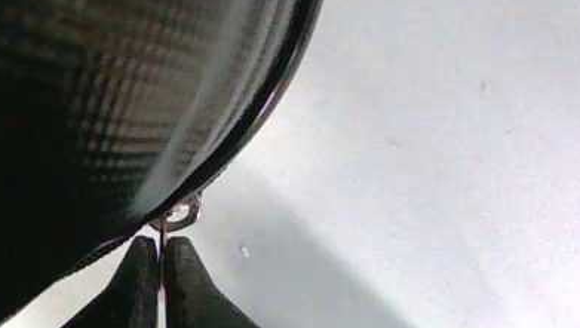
the spot at <377, 210> depth (from camera): 9.9 inches
proximity winner the spot at <318, 153> vs the spot at <135, 300>: The spot at <135, 300>
lens-to-spot at <260, 310> distance: 10.2 inches
camera-to-spot at <531, 322> distance: 10.1 inches
sensor-to-spot at <358, 158> distance: 9.7 inches
camera range to the spot at <301, 272>: 10.1 inches
distance between the spot at <260, 310> and the spot at <135, 300>: 6.5 inches
